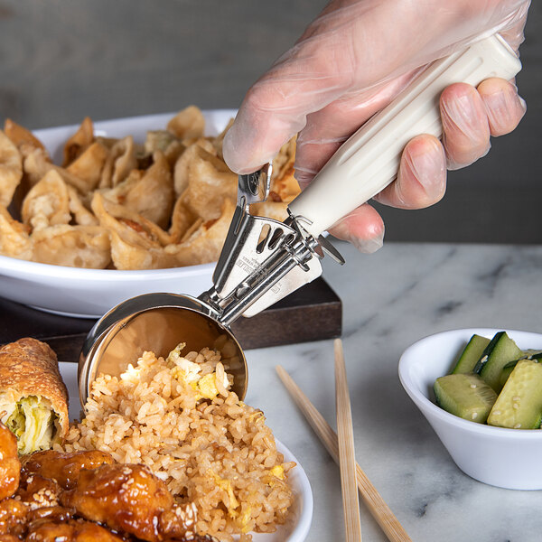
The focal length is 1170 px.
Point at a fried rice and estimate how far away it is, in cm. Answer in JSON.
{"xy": [191, 440], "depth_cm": 46.0}
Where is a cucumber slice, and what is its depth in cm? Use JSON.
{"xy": [465, 396], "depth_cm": 47.1}
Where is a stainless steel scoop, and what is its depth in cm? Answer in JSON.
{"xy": [288, 241], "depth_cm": 46.6}
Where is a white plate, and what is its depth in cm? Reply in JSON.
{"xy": [294, 479], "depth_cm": 44.6}
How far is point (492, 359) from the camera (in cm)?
48.8
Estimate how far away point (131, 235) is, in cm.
58.8
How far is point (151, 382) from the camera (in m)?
0.477
